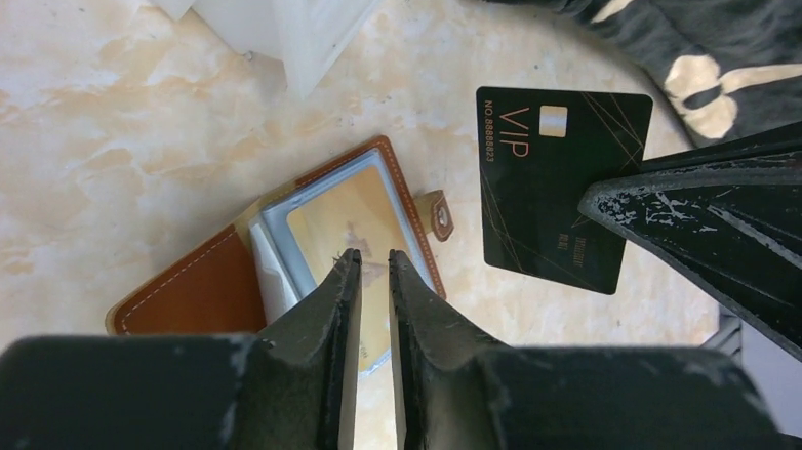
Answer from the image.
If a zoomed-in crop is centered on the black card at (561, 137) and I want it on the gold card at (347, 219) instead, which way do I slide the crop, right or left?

left

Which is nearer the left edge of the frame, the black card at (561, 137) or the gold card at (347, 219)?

the gold card

